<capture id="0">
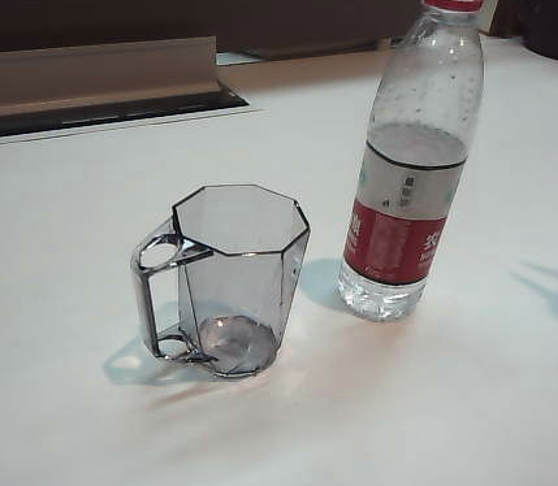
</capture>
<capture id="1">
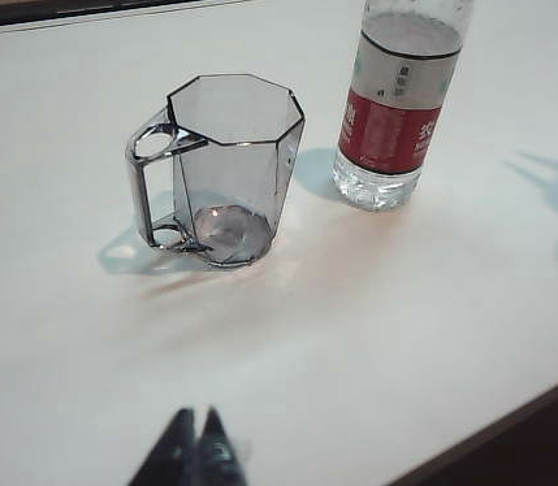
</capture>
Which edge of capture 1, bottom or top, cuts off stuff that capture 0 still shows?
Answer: top
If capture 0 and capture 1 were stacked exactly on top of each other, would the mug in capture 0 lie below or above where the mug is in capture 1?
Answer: below
